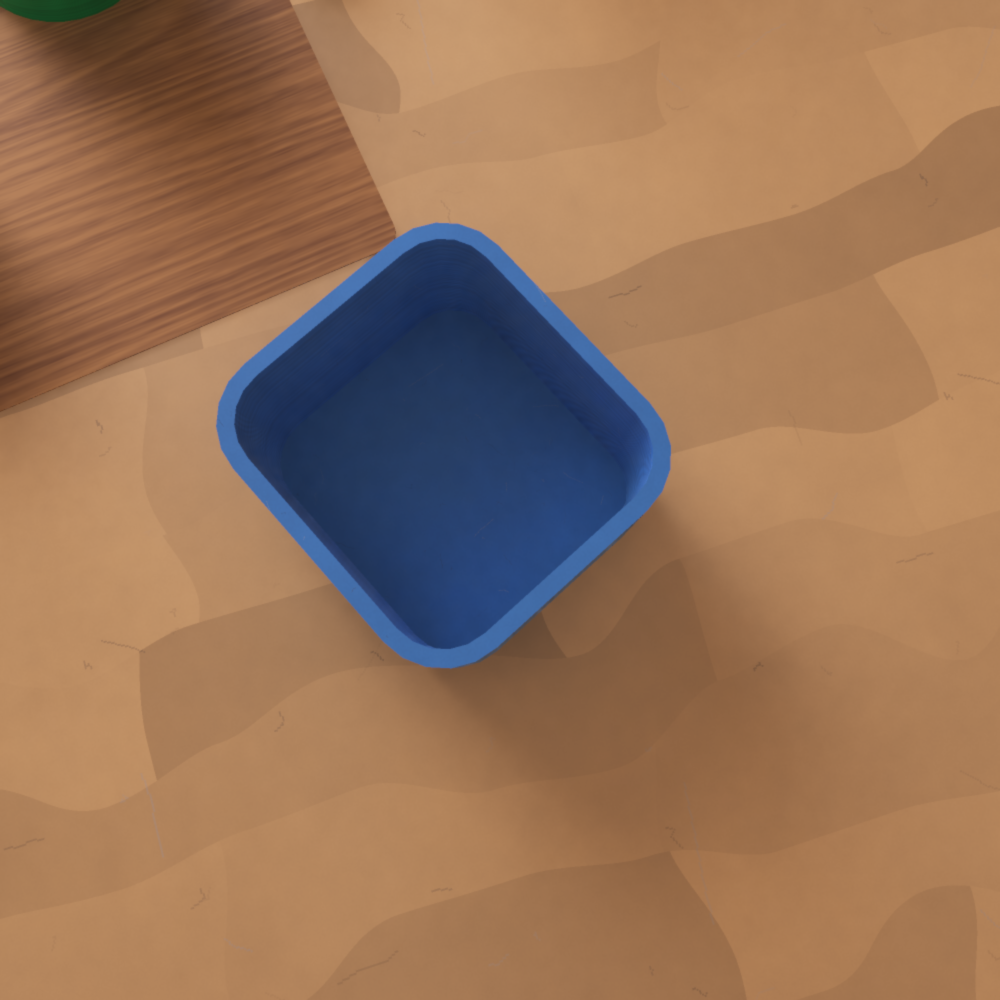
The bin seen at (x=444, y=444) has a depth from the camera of forty centimetres.
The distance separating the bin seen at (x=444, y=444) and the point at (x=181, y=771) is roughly seventeen centimetres.
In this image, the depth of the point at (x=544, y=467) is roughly forty centimetres.
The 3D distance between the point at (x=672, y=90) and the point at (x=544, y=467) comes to nineteen centimetres.
